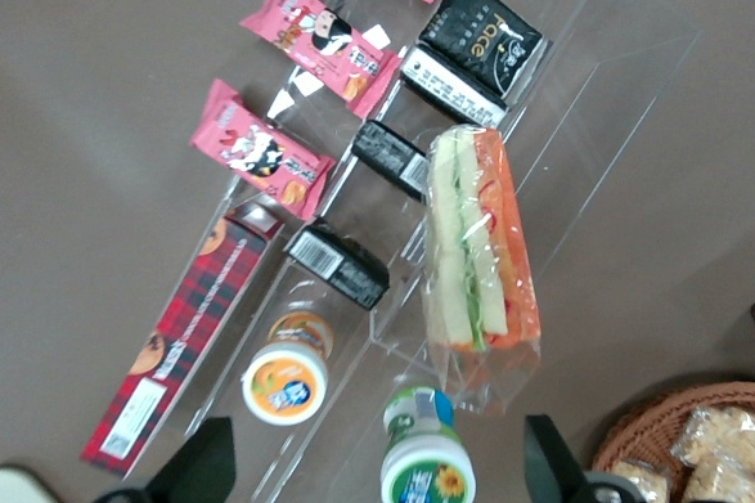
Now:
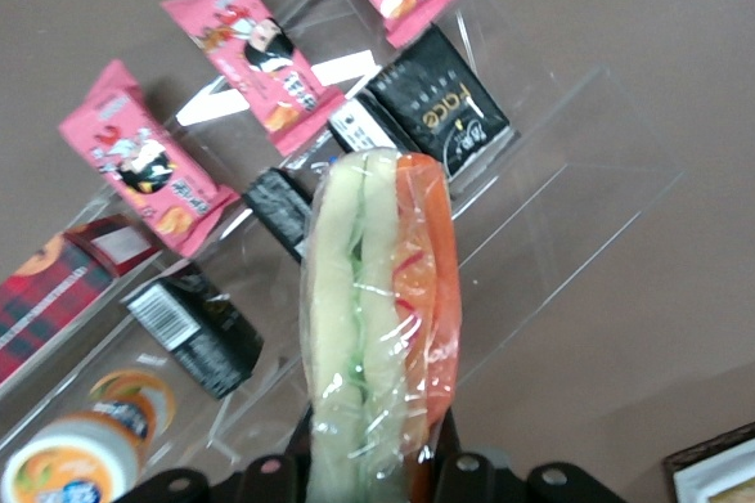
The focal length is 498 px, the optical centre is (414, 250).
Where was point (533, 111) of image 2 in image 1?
[558, 24]
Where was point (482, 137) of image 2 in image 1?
[522, 52]
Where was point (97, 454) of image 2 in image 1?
[300, 361]
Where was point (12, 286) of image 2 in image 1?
[199, 263]
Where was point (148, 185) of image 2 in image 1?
[267, 169]
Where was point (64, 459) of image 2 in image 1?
[280, 368]
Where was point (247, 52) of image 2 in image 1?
[315, 41]
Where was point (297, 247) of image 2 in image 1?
[402, 176]
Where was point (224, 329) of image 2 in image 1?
[360, 257]
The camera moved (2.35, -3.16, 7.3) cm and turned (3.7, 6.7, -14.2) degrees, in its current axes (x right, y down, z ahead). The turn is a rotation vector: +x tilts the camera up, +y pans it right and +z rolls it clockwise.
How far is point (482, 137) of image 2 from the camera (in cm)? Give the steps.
Same point in image 1: (522, 52)
Lens distortion: small
Corrected for the turn = (522, 52) rotated by (-3.7, -6.7, 14.2) degrees = (500, 116)
Parallax in y = 116 - 137 = -21 px
Pixels from centre = 116 - 250 = -134 px
Depth = (focal length * move down - pixels from centre * move ahead) / parallax = (498 * (-3.16) - (-134) * 7.3) / (-21) = (-1573.68 - (-978.2)) / (-21) = -595.48 / (-21) = 28.4 cm
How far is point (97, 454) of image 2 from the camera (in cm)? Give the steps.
Same point in image 1: (300, 361)
Lens distortion: small
Corrected for the turn = (300, 361) rotated by (-3.7, -6.7, 14.2) degrees = (205, 359)
Parallax in x = 205 - 97 = 108 px
Pixels from centre = 205 - 414 = -209 px
Depth = (focal length * move right - pixels from centre * move ahead) / parallax = (498 * 2.35 - (-209) * 7.3) / 108 = (1170.3 - (-1525.7)) / 108 = 2696 / 108 = 25.0 cm
